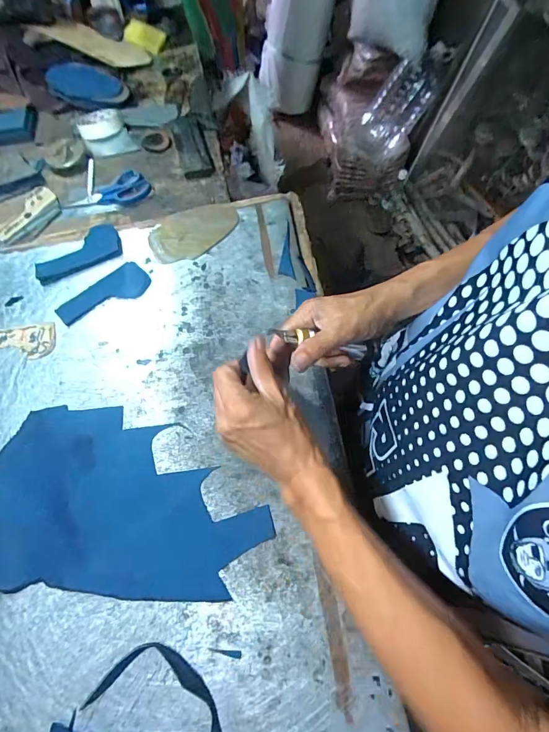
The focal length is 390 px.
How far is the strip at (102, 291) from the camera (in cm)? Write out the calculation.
Edges: (65, 324), (145, 271)
Actual span ≈ 14.4 cm
Apparent span = √((145 − 65)² + (324 − 271)²) = 96 px
Distance from the camera = focal length × actual span / apparent span = 390 × 14.4 / 96 = 58.5 cm
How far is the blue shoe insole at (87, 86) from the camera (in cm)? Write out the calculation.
Edges: (45, 78), (130, 94)
Actual span ≈ 18.3 cm
Apparent span = √((130 − 45)² + (94 − 78)²) = 86 px
Distance from the camera = focal length × actual span / apparent span = 390 × 18.3 / 86 = 83.0 cm
